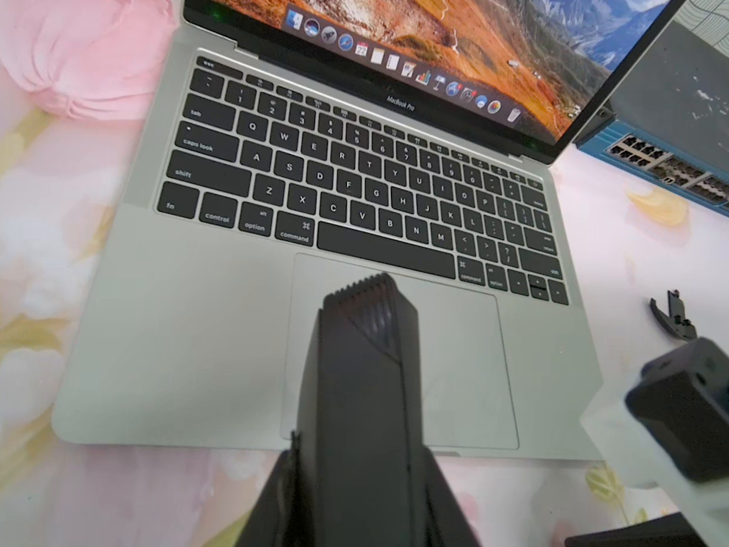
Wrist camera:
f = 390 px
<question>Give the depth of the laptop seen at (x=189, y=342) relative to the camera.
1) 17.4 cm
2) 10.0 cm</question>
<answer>1)</answer>
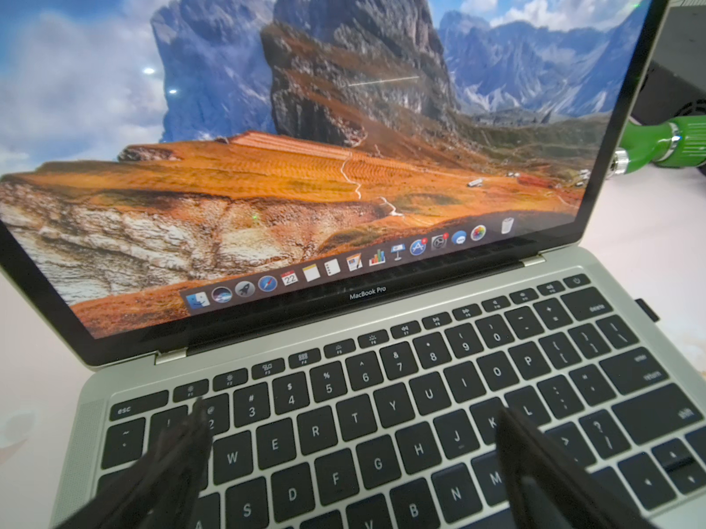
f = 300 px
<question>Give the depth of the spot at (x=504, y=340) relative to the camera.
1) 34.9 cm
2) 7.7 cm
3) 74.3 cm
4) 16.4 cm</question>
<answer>4)</answer>
